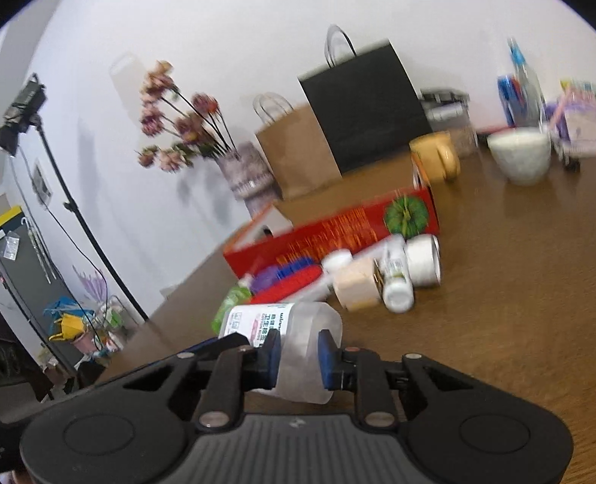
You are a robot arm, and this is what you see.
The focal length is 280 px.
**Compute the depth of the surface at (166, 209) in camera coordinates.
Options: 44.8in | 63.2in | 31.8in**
44.8in

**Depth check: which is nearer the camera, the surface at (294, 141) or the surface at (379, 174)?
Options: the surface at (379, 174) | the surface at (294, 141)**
the surface at (379, 174)

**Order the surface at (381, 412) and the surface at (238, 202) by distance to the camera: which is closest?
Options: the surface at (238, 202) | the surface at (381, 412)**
the surface at (381, 412)

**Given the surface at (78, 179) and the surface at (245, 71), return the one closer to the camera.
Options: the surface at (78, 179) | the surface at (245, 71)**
the surface at (245, 71)

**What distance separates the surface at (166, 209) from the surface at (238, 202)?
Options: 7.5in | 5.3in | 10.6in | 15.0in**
15.0in

